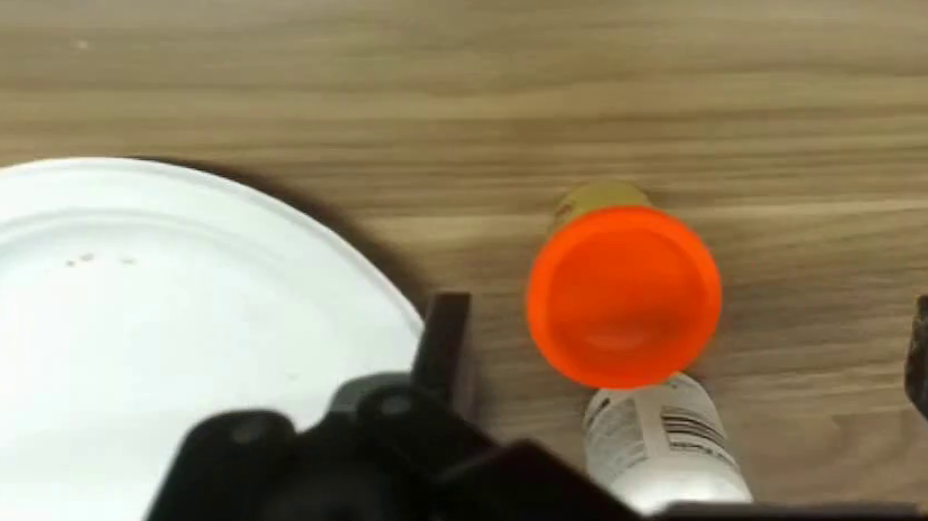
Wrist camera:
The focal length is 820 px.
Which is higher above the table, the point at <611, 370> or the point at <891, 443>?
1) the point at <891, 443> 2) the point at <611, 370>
2)

